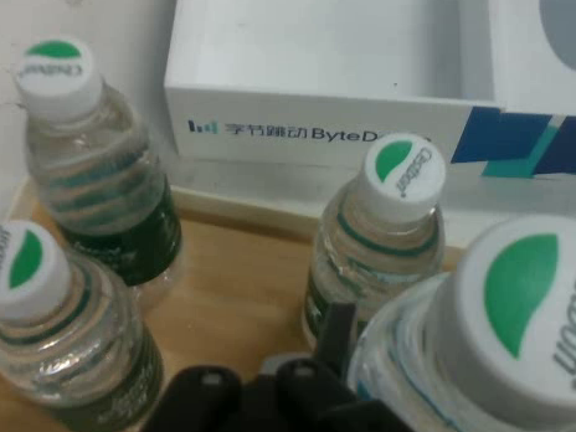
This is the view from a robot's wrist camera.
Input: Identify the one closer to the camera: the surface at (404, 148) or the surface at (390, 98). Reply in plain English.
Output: The closer one is the surface at (404, 148).
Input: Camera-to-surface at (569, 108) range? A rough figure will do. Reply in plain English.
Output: 17 inches.
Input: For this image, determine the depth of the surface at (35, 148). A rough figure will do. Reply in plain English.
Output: The camera is 13 inches from the surface at (35, 148).
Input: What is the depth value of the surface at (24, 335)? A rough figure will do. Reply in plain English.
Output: About 11 inches from the camera.
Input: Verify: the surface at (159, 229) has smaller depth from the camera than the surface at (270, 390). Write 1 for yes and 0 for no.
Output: 0
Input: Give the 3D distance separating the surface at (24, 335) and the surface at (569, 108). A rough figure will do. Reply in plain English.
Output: It's about 12 inches.
